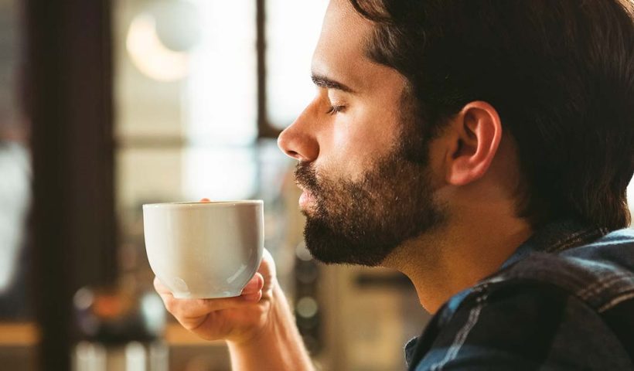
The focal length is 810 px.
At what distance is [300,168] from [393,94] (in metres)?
0.16

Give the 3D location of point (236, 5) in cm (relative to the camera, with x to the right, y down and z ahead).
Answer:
(-41, -91, 406)

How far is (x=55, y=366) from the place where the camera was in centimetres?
400

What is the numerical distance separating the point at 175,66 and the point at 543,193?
10.8 feet

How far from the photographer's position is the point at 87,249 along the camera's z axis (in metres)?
4.00

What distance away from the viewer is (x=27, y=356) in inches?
158

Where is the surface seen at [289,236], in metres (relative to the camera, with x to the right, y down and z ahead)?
(-0.12, 0.22, 3.51)

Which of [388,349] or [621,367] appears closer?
[621,367]

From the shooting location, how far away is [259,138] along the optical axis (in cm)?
404

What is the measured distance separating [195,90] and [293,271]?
3.94 feet

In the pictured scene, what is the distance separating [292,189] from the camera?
3.58 metres

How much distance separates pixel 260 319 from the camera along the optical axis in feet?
4.02

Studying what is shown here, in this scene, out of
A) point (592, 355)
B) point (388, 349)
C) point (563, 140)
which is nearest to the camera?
point (592, 355)

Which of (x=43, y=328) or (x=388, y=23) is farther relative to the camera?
(x=43, y=328)

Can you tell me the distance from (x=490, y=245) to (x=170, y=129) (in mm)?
3308

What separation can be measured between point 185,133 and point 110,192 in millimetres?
480

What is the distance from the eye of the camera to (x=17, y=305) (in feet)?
13.2

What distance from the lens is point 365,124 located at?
107 centimetres

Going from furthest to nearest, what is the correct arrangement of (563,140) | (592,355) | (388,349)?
(388,349) → (563,140) → (592,355)

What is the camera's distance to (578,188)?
3.33 ft

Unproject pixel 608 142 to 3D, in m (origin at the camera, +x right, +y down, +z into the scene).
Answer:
(0.37, -0.05, 1.03)

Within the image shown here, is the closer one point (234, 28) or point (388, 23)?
point (388, 23)

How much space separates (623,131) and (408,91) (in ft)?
0.91
